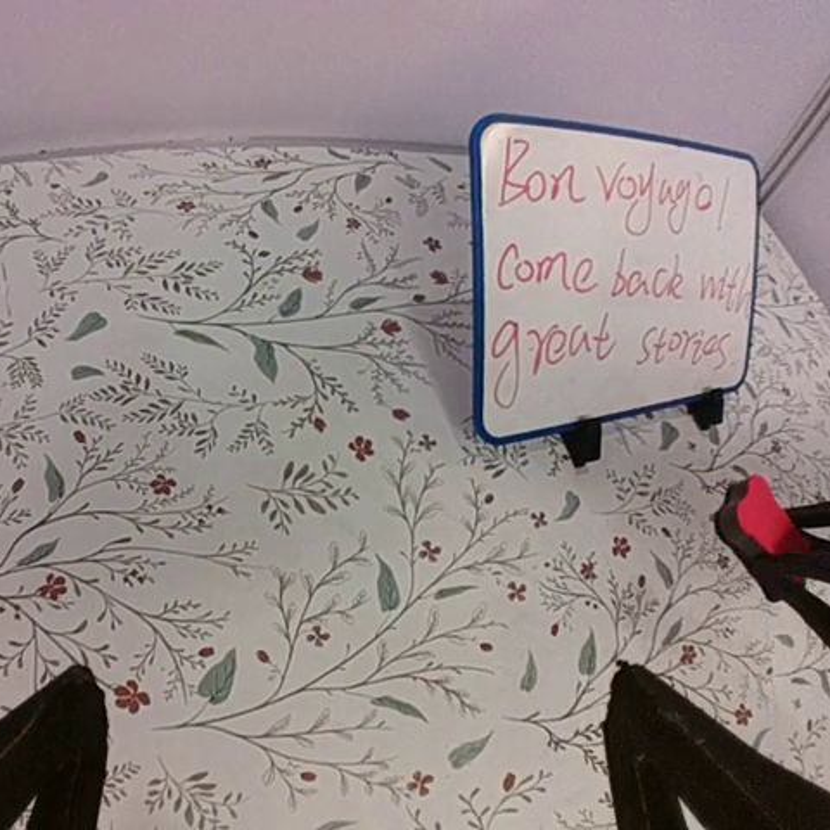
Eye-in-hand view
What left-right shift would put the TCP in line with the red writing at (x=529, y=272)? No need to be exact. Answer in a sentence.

The left/right displacement of the red writing at (x=529, y=272) relative to the tool tip is 11 centimeters right.

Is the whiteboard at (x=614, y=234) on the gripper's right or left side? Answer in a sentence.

To center on the whiteboard, the arm must translate right.

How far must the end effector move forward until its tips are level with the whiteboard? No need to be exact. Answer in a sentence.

The axial distance from the jaws to the whiteboard is 32 centimeters.

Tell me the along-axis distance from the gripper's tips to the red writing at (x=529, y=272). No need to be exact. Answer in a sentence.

The approach-axis offset between the TCP and the red writing at (x=529, y=272) is 29 centimeters.

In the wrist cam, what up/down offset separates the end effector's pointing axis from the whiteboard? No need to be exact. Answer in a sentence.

The up/down offset of the whiteboard from the tool axis, in the gripper frame, is 4 centimeters up.

